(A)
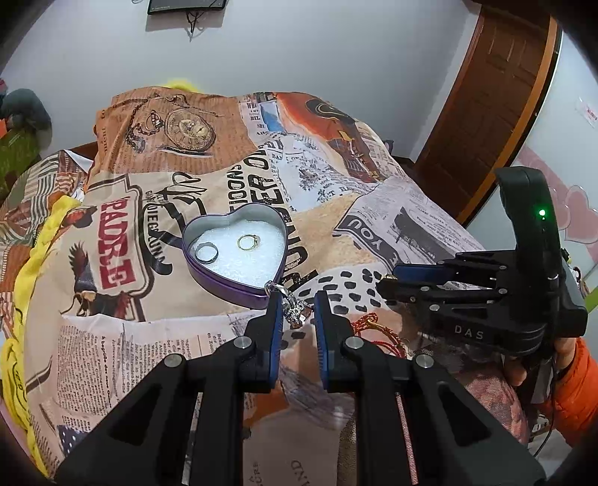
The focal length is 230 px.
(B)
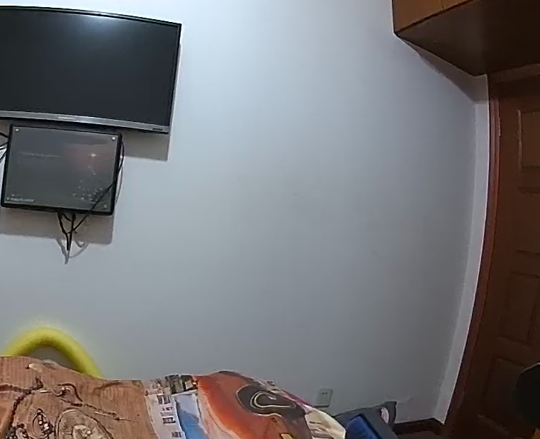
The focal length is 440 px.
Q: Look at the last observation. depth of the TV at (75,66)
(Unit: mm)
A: 1343 millimetres
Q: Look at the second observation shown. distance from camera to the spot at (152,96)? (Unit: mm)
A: 1463 millimetres
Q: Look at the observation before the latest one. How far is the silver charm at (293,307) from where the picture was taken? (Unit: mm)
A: 140 millimetres
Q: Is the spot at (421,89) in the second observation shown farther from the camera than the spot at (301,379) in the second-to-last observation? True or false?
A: true
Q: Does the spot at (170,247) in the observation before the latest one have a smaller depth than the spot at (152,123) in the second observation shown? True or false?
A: true
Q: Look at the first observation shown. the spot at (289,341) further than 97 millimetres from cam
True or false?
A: true
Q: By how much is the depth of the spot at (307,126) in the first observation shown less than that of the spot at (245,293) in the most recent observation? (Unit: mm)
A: 1106 millimetres
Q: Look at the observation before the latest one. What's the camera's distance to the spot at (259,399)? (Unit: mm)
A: 126 millimetres
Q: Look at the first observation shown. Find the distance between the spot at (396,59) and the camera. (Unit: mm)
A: 1149 millimetres
